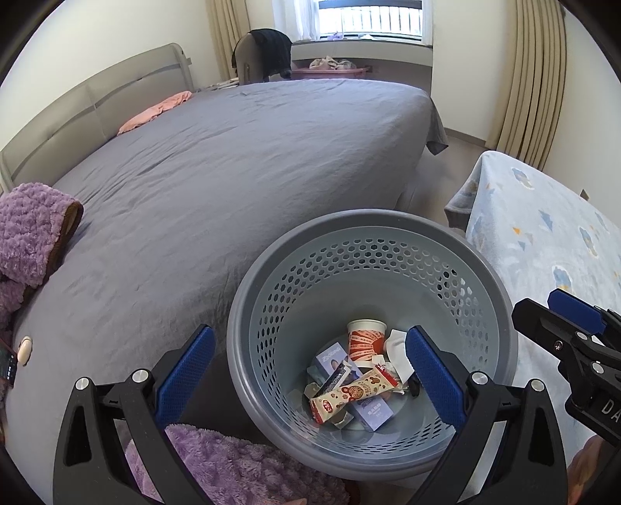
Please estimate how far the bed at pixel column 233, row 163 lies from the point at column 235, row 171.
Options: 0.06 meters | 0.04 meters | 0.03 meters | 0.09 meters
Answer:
0.03 meters
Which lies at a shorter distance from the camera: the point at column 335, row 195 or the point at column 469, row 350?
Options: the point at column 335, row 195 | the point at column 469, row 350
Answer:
the point at column 469, row 350
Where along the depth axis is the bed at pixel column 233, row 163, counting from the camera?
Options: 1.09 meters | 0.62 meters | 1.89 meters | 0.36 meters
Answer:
0.36 meters
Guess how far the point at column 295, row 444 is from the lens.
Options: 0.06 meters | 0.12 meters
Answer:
0.12 meters
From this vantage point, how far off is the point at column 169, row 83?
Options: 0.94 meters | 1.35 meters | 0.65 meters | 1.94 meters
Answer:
1.35 meters
